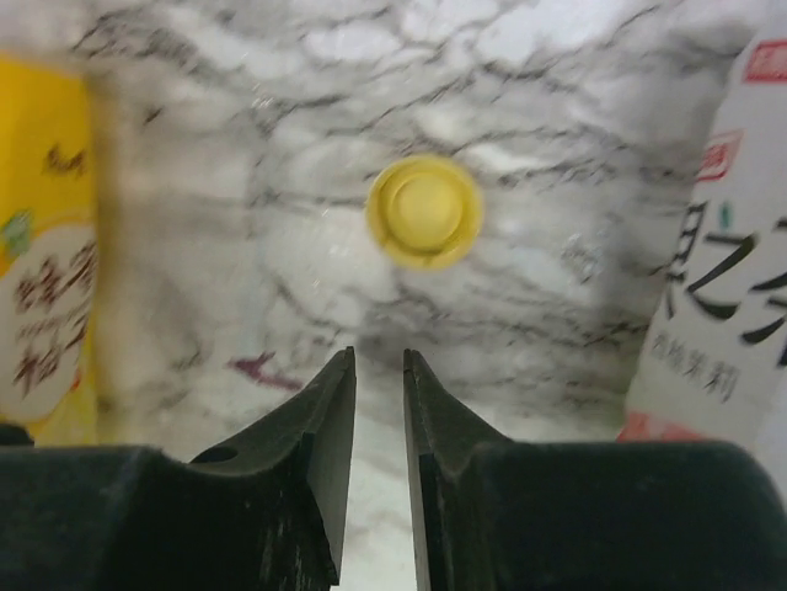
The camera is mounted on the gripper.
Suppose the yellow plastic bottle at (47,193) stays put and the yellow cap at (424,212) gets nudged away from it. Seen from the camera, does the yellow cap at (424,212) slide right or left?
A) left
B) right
B
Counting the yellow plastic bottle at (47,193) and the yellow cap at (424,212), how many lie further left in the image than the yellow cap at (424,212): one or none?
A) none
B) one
B
